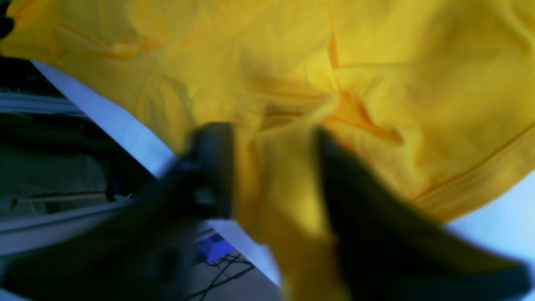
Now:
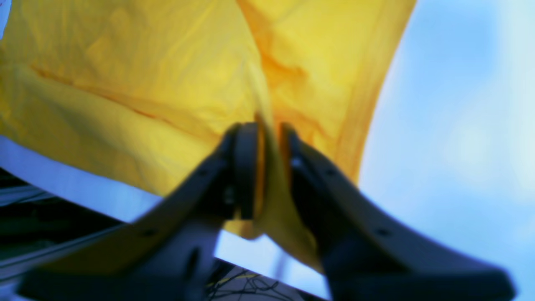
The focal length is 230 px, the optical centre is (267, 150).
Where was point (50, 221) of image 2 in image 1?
[90, 138]
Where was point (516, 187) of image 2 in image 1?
out of view
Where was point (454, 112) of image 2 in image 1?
out of view
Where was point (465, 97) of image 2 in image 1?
out of view
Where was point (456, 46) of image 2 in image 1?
out of view
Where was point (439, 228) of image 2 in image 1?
out of view
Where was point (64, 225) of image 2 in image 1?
[101, 145]
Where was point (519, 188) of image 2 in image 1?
out of view
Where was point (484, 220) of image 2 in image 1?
out of view
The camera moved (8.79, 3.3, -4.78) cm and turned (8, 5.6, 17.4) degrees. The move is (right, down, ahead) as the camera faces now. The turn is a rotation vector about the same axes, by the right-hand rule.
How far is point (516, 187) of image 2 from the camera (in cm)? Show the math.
In image 1: out of view, so can't triangulate
Depth by eye ≈ 15.6 cm
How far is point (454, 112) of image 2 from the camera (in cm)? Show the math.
In image 1: out of view, so can't triangulate
Depth by eye ≈ 16.6 cm
